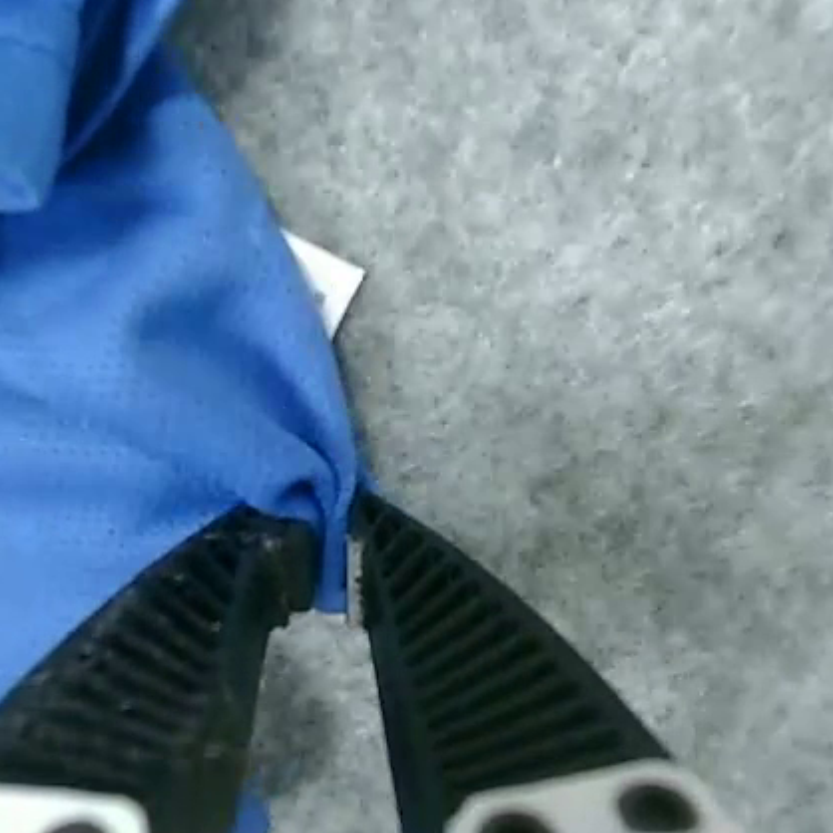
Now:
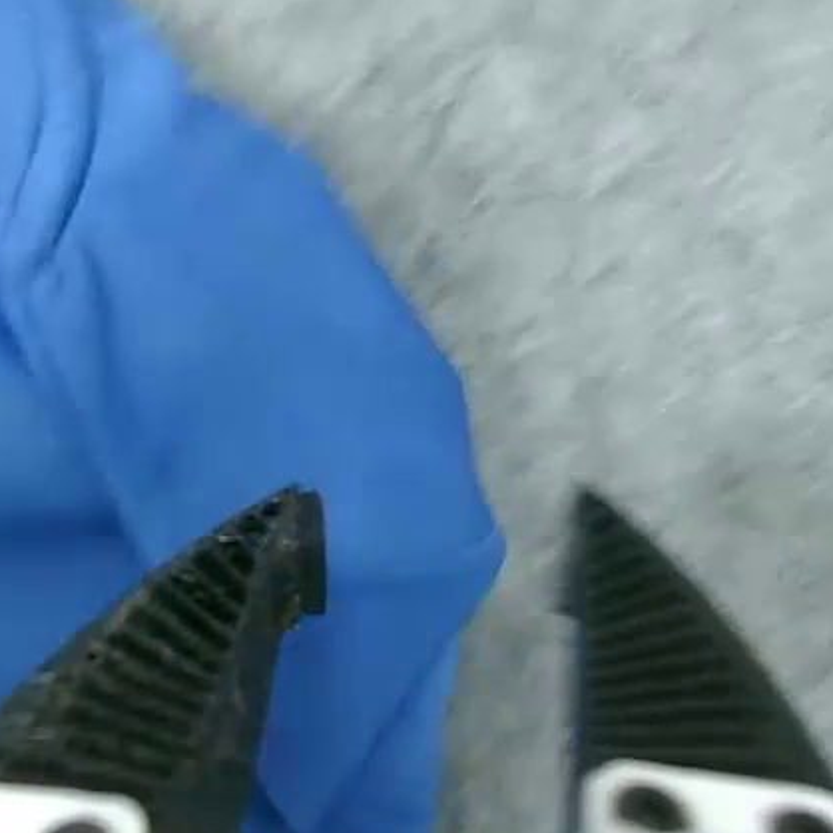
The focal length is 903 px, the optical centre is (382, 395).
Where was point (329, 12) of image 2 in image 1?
out of view
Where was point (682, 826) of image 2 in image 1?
on the gripper
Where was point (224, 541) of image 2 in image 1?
on the gripper
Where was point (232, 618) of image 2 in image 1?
on the gripper
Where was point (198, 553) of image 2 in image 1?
on the gripper
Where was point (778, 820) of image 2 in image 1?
on the gripper
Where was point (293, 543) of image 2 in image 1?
on the gripper
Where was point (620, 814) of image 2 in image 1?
on the gripper
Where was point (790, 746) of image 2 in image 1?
on the gripper
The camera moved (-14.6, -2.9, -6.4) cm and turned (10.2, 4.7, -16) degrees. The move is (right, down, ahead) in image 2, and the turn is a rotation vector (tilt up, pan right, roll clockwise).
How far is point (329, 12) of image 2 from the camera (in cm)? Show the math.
In image 1: out of view, so can't triangulate
Depth ~ 16.5 cm
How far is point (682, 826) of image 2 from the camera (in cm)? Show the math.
In image 1: it moves with the camera, so can't triangulate
Depth ~ 7.5 cm
